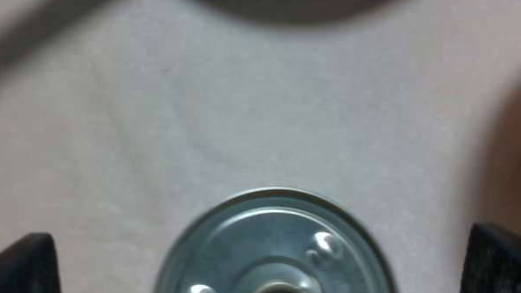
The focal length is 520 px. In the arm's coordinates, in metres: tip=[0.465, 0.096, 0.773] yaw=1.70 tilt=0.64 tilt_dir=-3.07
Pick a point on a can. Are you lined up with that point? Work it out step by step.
Can: pixel (276, 267)
Where the gripper would land, going straight down: (254, 269)
Gap right in the picture ≈ 0.005 m
Gap up in the picture ≈ 0.000 m
Picture right, in the arm's axes = (cos(yaw), sin(yaw)) = (cos(1.70), sin(1.70)) = (-0.129, 0.992)
Picture up, in the arm's axes = (-sin(yaw), cos(yaw)) = (-0.992, -0.129)
Move = gap right * picture right + gap up * picture up = 0.005 * (-0.129, 0.992) + 0.000 * (-0.992, -0.129) = (-0.001, 0.005) m
New position = tip + move = (0.465, 0.096) + (-0.001, 0.005) = (0.464, 0.101) m
Distance to move = sqrt((-0.001)^2 + 0.005^2) = 0.005 m
Lined up (within 0.02 m)? 0.005 < 0.02, so yes
